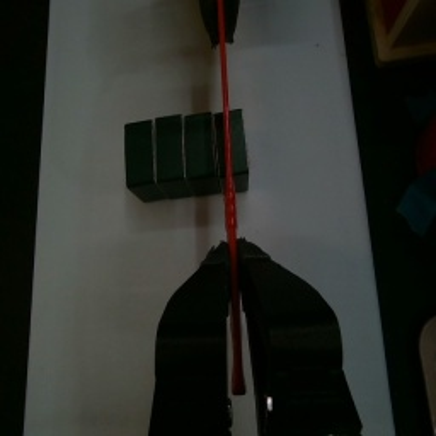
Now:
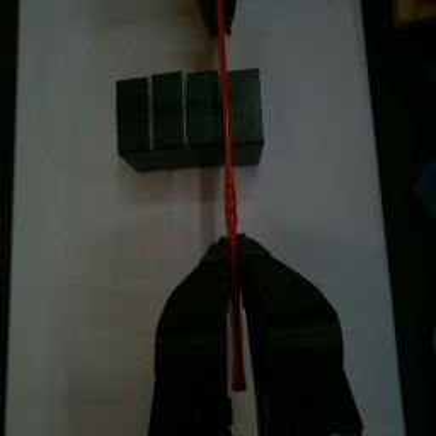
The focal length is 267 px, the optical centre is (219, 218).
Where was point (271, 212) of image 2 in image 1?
[260, 233]
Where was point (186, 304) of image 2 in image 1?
on the gripper
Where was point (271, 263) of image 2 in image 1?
on the gripper
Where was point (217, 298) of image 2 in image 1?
on the gripper
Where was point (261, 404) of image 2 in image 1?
on the gripper
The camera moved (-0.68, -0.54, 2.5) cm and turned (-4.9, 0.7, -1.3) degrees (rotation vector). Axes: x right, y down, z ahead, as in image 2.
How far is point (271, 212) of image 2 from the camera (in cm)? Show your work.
In image 1: (260, 233)
Lens distortion: small
With the camera's turn undone = (260, 233) rotated by (4.9, -0.7, 1.3) degrees = (257, 211)
Parallax in x = 257 − 271 = -14 px
Pixels from centre = 257 − 219 = 38 px
Depth = (focal length × move right − pixels from centre × move ahead) ÷ parallax = (267 × (-0.68) − 38 × 2.5) ÷ (-14) = (-181.56 − 95) ÷ (-14) = -276.56 ÷ (-14) = 19.8 cm
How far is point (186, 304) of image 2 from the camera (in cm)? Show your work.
In image 1: it moves with the camera, so can't triangulate
Depth by eye ≈ 8.2 cm
